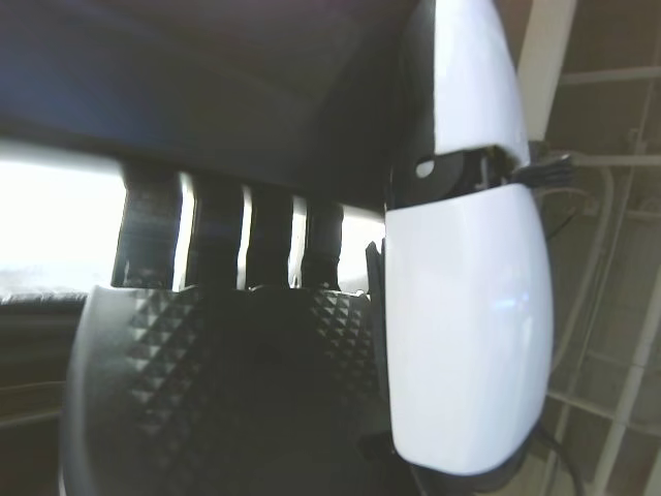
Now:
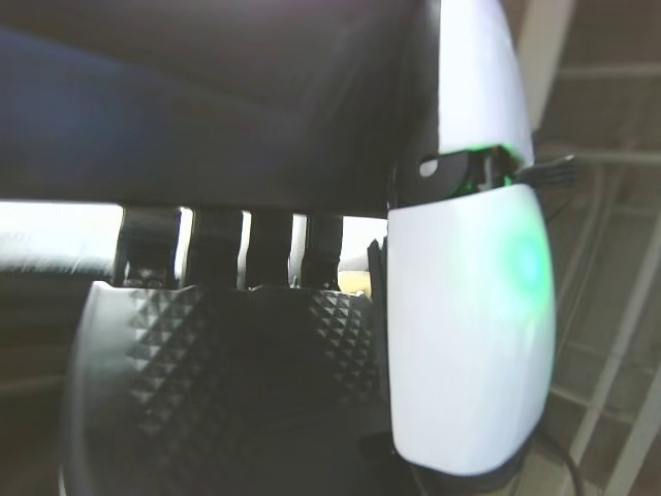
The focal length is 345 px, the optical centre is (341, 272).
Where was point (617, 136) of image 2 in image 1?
[625, 141]
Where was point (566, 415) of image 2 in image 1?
[592, 431]
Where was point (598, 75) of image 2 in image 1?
[602, 81]
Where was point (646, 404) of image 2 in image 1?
out of view
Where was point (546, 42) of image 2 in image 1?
[547, 52]
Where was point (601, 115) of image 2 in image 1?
[608, 120]
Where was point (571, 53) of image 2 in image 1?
[573, 61]
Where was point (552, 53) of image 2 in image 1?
[553, 62]
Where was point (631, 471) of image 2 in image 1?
out of view
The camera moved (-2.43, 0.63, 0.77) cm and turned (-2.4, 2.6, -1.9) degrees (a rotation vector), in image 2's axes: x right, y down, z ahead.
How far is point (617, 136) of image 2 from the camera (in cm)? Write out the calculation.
Match in image 1: (625, 141)
Lens distortion: too large to triangulate
Estimated depth ≈ 143.6 cm
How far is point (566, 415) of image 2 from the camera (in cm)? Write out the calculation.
Match in image 1: (592, 431)
Lens distortion: too large to triangulate
Estimated depth ≈ 178.2 cm
